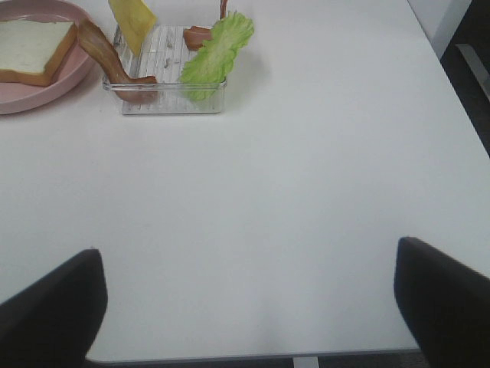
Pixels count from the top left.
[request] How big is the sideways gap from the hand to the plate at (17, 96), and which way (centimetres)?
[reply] left: 25.7
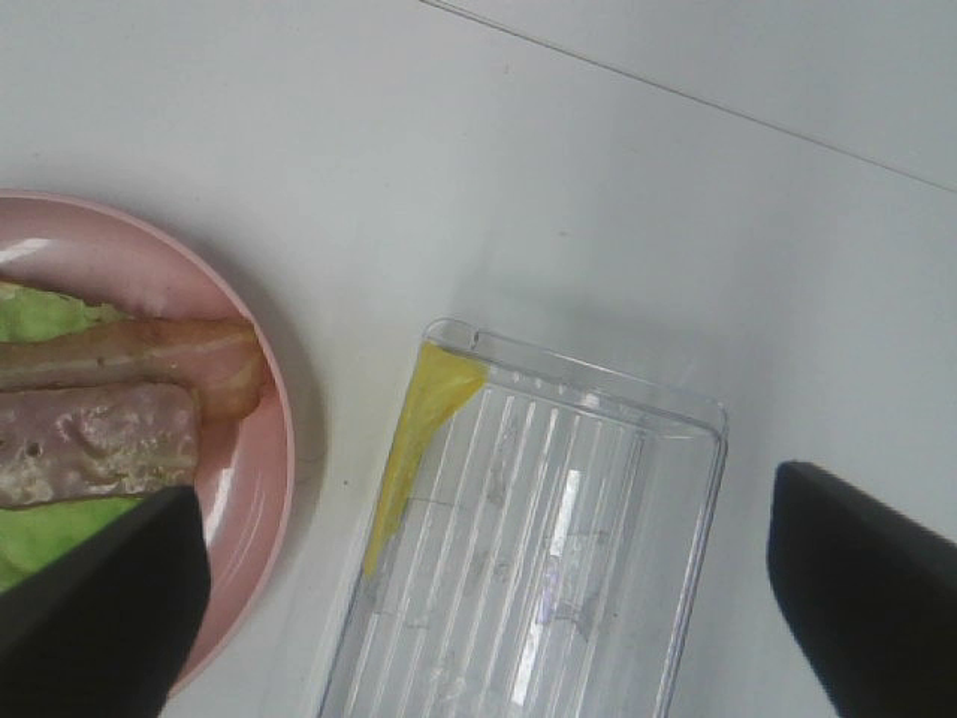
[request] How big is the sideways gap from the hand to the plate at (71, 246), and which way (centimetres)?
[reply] left: 16.1
